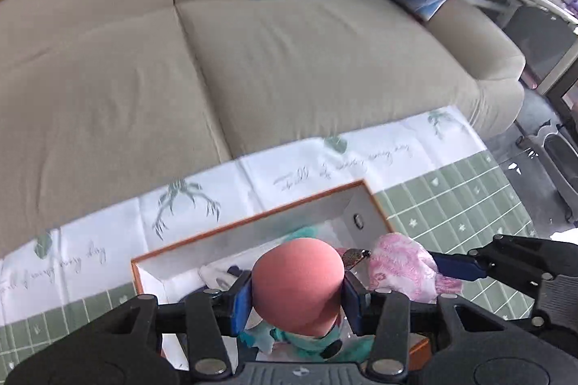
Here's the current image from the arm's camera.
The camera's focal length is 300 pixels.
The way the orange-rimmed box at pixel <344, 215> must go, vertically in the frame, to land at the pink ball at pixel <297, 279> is down.
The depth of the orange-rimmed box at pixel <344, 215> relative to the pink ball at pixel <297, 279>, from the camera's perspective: farther.
